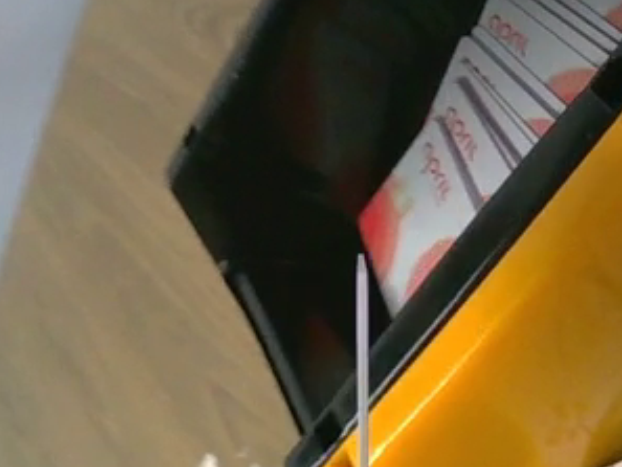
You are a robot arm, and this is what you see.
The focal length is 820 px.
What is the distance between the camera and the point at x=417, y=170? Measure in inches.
10.0 inches.
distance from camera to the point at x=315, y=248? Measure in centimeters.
28.2 centimeters.
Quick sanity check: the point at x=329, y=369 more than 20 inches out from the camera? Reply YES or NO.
NO.
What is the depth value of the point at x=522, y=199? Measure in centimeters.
14.0 centimeters.
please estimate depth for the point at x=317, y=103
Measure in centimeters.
24.8 centimeters.
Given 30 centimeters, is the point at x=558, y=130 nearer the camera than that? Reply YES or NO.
YES.
